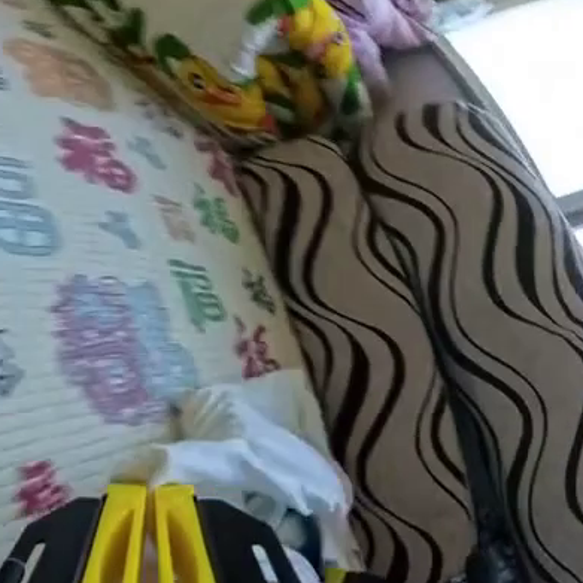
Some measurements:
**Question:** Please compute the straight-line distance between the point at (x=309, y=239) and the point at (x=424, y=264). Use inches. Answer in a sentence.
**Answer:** It's about 7.9 inches.

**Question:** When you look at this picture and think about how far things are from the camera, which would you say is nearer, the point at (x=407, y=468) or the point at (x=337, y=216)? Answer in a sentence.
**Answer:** It looks like the point at (x=407, y=468) is nearer.

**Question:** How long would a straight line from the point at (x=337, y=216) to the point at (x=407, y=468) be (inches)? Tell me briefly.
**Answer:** About 17.5 inches, straight-line.

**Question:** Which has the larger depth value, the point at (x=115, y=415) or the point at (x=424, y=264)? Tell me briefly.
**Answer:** the point at (x=424, y=264)

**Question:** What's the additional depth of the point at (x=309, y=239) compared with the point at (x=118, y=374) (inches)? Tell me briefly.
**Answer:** Roughly 16.5 inches farther from the camera.

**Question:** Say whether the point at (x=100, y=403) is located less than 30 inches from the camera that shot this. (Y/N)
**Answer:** Y

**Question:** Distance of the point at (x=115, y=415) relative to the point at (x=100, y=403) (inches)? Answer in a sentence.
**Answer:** The distance is about 0.7 inches.

